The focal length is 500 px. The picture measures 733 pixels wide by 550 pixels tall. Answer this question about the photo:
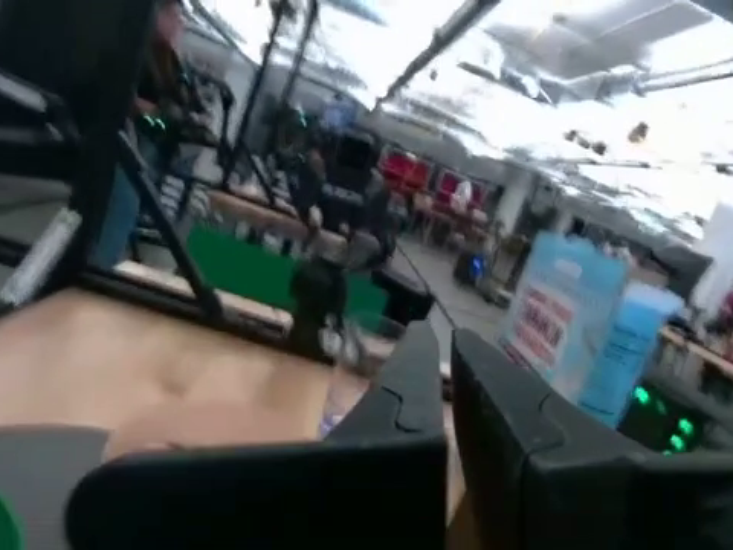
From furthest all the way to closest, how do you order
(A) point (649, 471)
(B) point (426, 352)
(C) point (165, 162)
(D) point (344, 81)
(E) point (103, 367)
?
(D) point (344, 81) → (C) point (165, 162) → (E) point (103, 367) → (B) point (426, 352) → (A) point (649, 471)

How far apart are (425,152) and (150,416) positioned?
4620mm

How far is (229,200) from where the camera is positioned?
232.9cm

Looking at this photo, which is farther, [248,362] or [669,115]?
[669,115]

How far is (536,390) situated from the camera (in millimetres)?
75

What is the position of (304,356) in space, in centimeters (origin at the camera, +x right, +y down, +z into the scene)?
(-9.8, 13.1, 80.7)

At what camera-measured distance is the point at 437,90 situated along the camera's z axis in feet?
15.313

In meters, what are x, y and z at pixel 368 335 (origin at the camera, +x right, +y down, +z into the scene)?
(0.004, 0.070, 0.579)

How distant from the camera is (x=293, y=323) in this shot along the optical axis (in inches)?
32.13

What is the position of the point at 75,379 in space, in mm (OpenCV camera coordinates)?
(-306, 110, 545)

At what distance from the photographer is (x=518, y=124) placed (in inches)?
183.12

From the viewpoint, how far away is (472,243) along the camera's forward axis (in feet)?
15.374

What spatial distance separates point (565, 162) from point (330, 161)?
456.4cm

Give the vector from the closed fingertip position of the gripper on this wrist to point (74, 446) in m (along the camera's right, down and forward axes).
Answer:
(-0.272, 0.131, 0.340)

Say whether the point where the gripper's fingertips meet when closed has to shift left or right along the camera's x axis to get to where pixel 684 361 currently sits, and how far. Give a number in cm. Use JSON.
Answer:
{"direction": "right", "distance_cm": 239.3}

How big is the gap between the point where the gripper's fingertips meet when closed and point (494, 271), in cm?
476.5

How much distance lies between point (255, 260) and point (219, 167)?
73.6 cm

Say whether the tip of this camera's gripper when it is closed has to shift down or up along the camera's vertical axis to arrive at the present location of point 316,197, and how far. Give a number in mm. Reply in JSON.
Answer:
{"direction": "up", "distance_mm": 113}

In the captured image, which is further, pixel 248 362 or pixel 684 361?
pixel 684 361

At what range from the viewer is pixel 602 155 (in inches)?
181.15

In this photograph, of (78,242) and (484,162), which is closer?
(78,242)

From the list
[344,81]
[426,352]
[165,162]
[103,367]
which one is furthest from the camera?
[344,81]

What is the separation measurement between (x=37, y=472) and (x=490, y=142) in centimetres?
476.3

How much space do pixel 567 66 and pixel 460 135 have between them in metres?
1.159

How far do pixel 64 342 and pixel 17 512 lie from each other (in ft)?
0.919

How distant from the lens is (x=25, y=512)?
14.50 inches

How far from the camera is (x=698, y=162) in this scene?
430.7 cm
